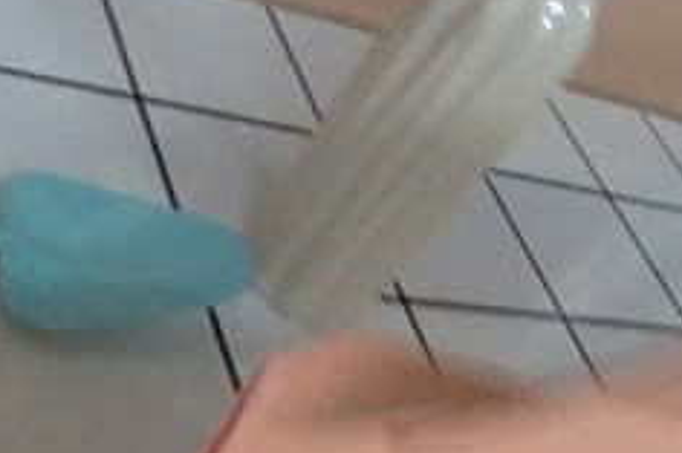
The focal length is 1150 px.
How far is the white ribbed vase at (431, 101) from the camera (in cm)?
38.6
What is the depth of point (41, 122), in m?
0.438
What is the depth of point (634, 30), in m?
0.752
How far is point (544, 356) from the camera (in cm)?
51.3
